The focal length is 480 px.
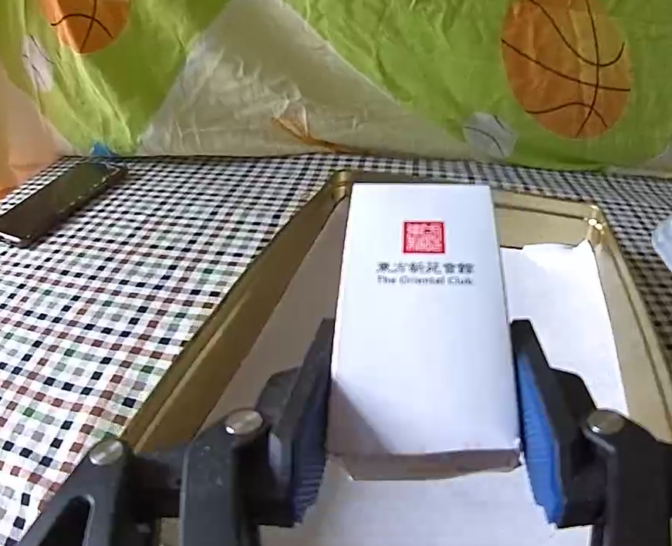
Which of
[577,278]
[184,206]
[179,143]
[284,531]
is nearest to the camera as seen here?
[284,531]

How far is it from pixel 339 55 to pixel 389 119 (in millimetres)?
86

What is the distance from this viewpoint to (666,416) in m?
0.144

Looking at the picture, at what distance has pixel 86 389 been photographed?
221 millimetres

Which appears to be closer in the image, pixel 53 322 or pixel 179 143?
pixel 53 322

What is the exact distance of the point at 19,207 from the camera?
14.91 inches

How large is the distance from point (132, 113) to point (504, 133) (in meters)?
0.388

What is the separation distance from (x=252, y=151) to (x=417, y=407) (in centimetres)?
43.0

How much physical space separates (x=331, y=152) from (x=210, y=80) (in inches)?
5.88

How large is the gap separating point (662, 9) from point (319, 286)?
43.7cm

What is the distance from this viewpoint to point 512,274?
0.303 meters

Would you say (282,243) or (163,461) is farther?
(282,243)

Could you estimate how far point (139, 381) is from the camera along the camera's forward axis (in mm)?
230

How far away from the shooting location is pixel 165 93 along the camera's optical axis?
0.434 meters

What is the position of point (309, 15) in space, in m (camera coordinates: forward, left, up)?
(0.395, 0.033, 0.238)

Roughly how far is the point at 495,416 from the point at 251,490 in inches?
1.99

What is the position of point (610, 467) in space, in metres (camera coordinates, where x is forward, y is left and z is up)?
(0.063, -0.043, -0.034)

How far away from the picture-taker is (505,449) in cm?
8.8

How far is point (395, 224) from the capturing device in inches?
4.75

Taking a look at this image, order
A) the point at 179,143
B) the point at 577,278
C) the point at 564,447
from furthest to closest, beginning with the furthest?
the point at 179,143 > the point at 577,278 > the point at 564,447

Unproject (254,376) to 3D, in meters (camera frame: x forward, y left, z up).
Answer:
(0.225, 0.040, -0.051)

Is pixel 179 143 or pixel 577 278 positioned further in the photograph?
pixel 179 143

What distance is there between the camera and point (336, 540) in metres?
0.154
